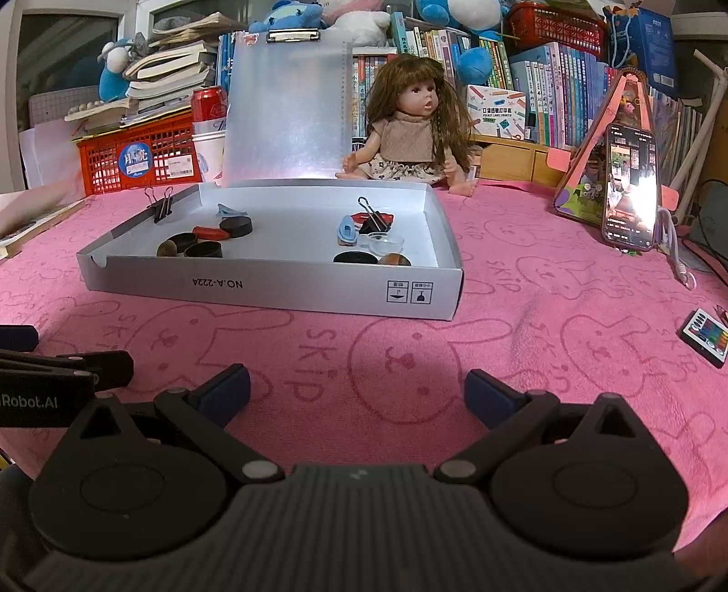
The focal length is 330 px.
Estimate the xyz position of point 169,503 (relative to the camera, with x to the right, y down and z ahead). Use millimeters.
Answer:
(-31, 35, 41)

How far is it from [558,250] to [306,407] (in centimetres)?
30.8

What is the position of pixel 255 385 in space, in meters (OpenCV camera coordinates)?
(-0.051, 0.047, 0.156)

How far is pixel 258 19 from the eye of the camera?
64.5 centimetres

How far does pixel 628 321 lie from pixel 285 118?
56.4cm

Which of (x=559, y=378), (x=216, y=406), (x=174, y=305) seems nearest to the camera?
(x=216, y=406)

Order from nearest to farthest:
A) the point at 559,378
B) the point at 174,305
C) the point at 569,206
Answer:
the point at 559,378
the point at 174,305
the point at 569,206

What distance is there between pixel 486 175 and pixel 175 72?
63.7cm

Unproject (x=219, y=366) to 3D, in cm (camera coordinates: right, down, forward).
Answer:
(-7.4, 4.0, 16.6)

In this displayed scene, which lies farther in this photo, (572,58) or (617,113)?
(572,58)

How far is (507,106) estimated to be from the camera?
0.523 meters

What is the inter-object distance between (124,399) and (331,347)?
0.118 metres

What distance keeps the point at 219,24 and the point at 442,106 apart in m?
0.446

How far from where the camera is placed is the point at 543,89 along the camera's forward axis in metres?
0.497

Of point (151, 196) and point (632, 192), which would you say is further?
point (151, 196)

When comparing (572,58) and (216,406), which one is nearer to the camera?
(216,406)

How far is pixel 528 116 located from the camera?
52.9cm

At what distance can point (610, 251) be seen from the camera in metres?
0.327

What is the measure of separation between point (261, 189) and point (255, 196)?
1.2 centimetres

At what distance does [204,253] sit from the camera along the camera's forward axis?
0.261 metres

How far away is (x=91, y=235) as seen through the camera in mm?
347

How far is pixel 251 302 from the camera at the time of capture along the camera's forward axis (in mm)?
209

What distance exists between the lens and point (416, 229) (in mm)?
334
